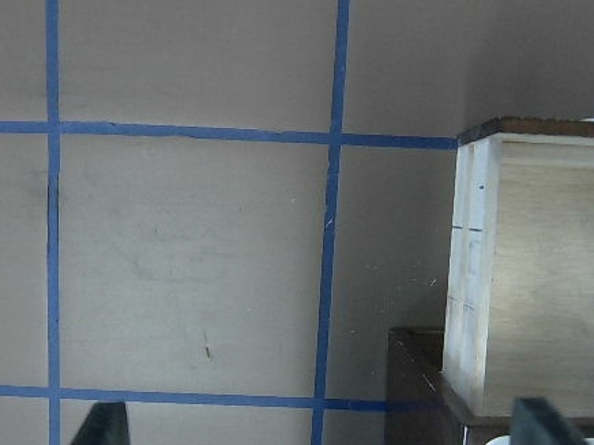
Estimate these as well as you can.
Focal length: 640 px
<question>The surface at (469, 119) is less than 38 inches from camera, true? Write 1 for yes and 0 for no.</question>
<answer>1</answer>
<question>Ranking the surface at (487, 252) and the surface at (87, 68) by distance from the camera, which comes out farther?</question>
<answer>It would be the surface at (87, 68).</answer>
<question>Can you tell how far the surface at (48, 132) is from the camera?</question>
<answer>About 21.2 inches.</answer>
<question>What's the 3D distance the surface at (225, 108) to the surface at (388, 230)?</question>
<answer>approx 6.9 inches</answer>
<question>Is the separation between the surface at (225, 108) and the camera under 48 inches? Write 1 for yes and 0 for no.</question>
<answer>1</answer>
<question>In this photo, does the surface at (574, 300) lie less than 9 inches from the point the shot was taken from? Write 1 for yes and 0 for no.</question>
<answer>0</answer>
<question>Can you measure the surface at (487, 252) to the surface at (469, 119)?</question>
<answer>Roughly 7.8 inches in a straight line.</answer>
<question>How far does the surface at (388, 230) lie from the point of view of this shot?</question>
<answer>About 22.0 inches from the camera.</answer>
